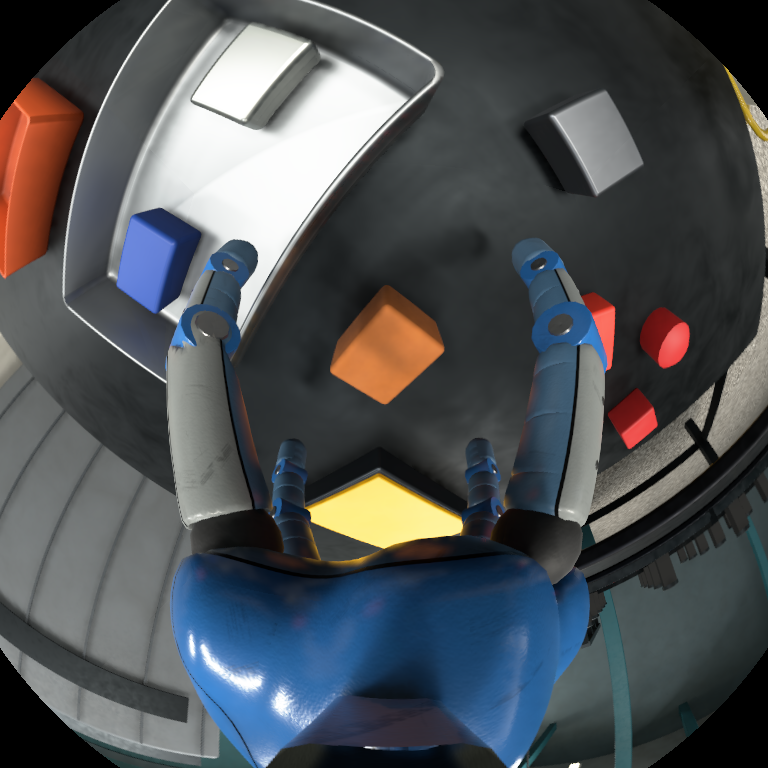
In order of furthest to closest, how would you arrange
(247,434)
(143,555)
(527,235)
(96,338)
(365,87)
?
(143,555) → (96,338) → (527,235) → (365,87) → (247,434)

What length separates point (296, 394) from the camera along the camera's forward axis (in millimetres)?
202

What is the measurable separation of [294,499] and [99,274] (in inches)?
8.29

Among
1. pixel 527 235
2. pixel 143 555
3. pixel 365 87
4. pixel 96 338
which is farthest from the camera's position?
pixel 143 555

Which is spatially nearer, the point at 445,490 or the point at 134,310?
the point at 134,310

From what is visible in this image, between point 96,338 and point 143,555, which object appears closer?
point 96,338

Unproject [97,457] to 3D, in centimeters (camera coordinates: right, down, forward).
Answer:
(-231.5, 59.4, 136.2)

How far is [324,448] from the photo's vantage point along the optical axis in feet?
0.79

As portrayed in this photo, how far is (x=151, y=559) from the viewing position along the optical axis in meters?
1.32

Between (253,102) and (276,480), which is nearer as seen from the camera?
(253,102)

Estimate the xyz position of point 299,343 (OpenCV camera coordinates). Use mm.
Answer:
(-55, -26, 175)

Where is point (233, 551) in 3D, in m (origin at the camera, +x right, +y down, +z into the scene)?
(-0.023, 0.026, 0.034)

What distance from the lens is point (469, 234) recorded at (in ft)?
0.43

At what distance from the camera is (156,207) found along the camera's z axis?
10.6 centimetres

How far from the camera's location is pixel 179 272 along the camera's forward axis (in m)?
0.12

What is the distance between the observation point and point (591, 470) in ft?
0.14

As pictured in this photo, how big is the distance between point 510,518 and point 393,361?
10.7 cm

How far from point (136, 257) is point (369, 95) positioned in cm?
14.6

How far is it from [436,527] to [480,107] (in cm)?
35.2

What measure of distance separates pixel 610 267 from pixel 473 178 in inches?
4.38

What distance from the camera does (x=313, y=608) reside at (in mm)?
28

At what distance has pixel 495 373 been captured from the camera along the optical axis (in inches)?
7.45

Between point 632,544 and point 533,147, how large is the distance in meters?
0.80
